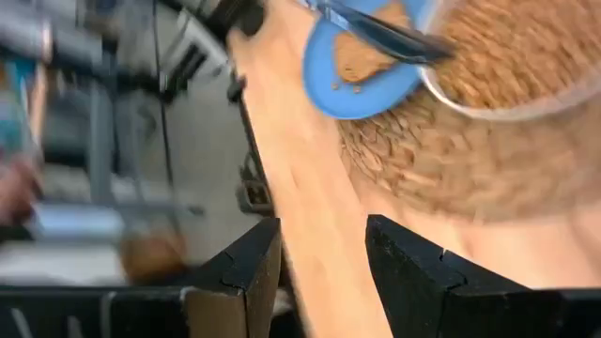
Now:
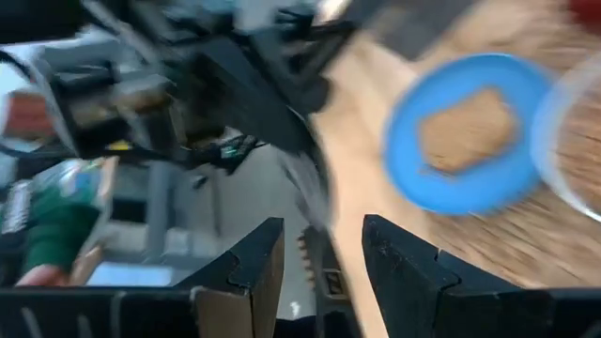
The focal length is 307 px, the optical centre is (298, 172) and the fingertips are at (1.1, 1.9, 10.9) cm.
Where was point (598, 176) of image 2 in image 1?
[462, 73]
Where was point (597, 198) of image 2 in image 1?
[459, 94]
